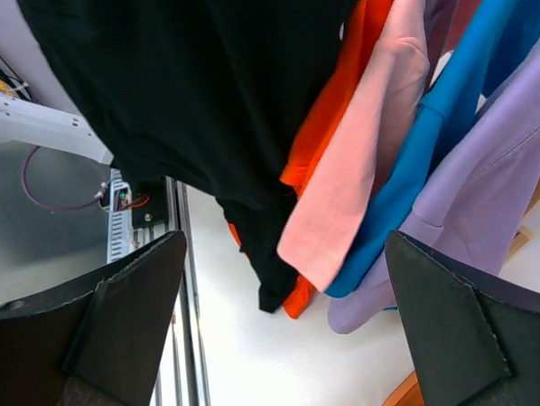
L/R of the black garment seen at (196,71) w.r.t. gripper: left
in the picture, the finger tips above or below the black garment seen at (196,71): below
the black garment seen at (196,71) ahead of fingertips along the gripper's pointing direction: 12.5 centimetres
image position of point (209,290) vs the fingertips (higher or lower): lower
